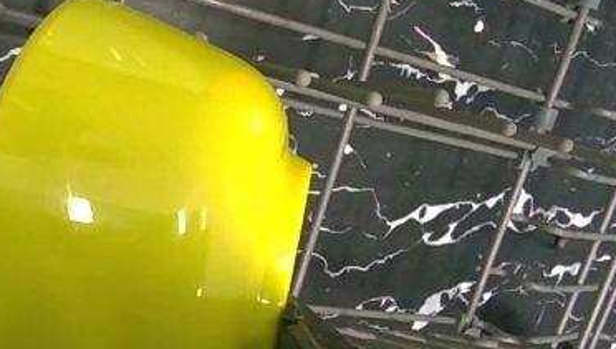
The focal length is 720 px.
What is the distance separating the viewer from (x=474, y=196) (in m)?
0.418

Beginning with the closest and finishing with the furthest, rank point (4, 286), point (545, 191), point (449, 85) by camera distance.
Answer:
point (4, 286)
point (449, 85)
point (545, 191)

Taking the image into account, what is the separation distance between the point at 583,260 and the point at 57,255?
433mm

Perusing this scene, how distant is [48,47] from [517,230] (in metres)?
0.371

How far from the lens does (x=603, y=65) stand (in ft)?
1.437

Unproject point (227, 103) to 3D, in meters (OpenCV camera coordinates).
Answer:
(-0.014, -0.012, 0.127)

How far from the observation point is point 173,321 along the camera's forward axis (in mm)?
114

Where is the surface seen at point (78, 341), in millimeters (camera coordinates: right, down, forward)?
(-36, 27, 108)

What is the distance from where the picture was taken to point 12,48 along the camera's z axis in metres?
0.262

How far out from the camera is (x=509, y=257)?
0.449 meters

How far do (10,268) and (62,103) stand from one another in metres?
0.028

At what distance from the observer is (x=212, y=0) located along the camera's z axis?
0.300m

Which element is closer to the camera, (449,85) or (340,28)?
(340,28)

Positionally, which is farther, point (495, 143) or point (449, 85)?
point (495, 143)

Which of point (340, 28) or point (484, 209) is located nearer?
point (340, 28)

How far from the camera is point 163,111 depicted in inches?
4.66

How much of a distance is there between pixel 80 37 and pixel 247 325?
0.057 m

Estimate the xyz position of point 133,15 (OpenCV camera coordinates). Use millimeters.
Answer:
(-33, -30, 134)

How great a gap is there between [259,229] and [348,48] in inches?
9.08

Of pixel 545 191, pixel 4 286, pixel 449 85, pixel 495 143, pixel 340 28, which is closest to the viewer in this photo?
pixel 4 286

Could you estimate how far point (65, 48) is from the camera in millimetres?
115

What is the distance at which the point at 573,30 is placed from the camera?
0.397 meters
